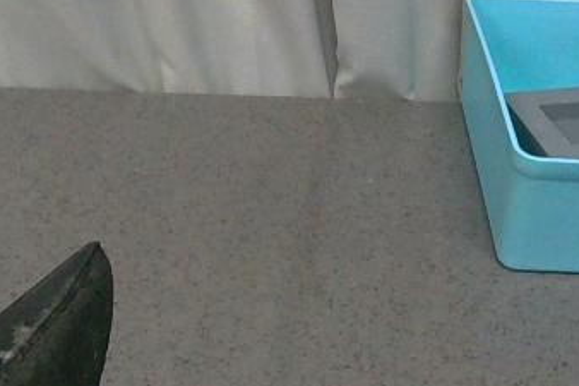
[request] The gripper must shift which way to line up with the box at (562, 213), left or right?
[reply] right
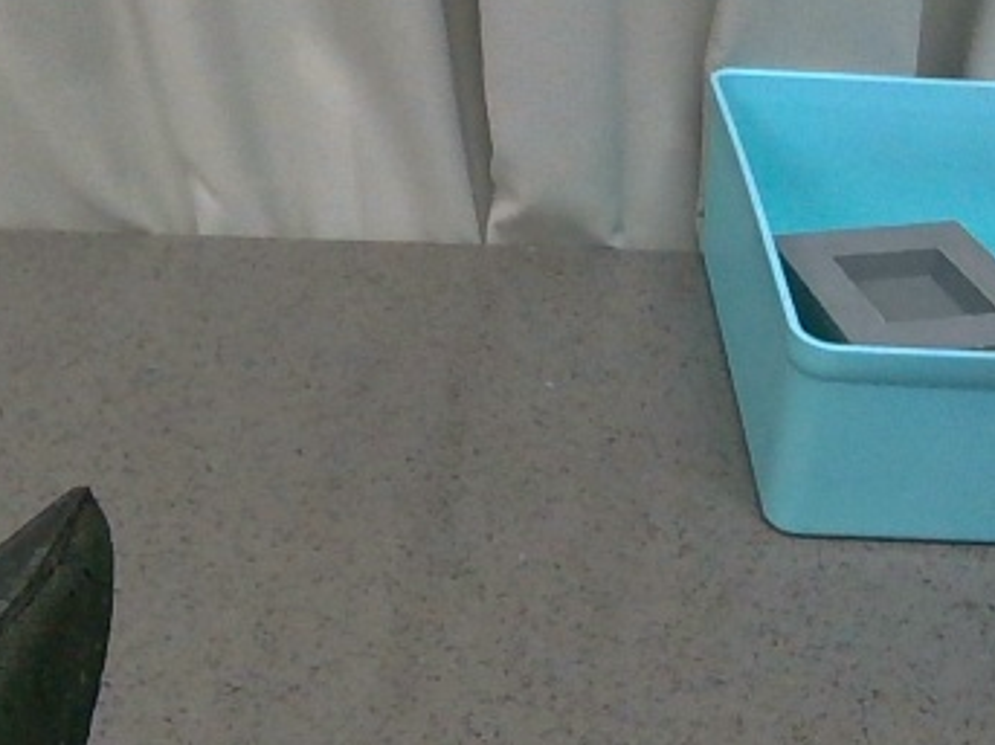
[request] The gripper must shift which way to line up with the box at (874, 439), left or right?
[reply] right
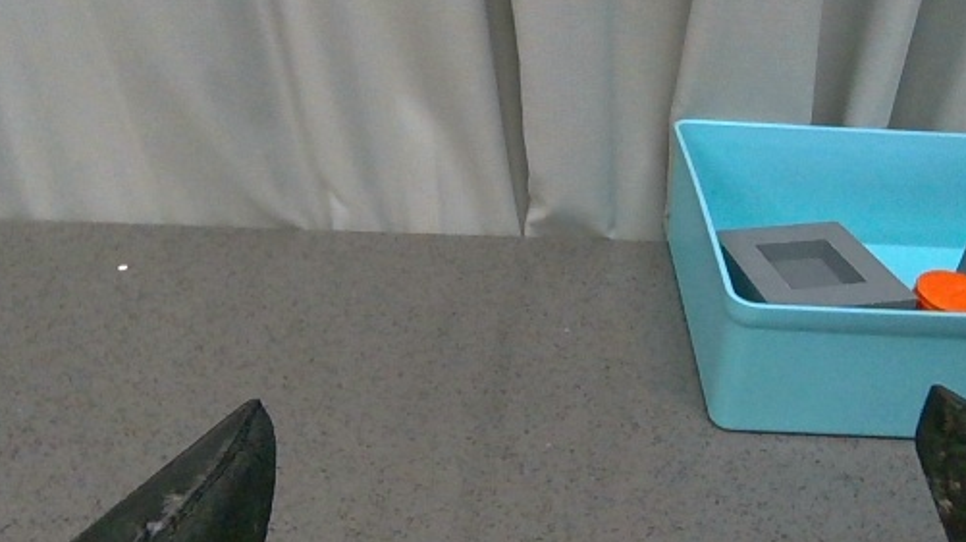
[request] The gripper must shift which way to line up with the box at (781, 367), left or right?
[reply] right
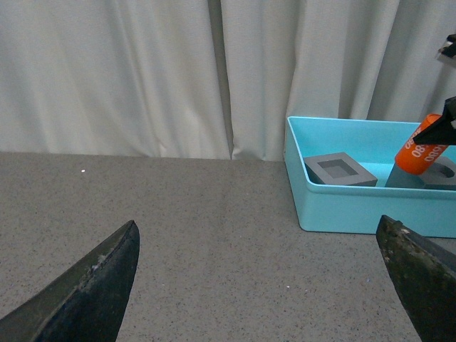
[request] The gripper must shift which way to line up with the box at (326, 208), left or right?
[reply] right
